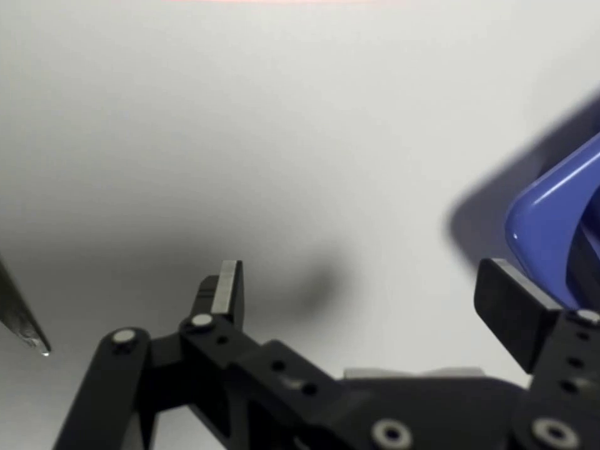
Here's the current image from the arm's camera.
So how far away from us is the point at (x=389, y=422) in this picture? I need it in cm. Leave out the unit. 7.4
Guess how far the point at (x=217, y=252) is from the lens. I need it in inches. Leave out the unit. 10.1
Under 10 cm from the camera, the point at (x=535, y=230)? No.
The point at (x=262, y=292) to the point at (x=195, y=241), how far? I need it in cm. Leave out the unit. 5.2
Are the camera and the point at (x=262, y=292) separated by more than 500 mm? No.
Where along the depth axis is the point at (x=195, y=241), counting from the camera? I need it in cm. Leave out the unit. 25.1
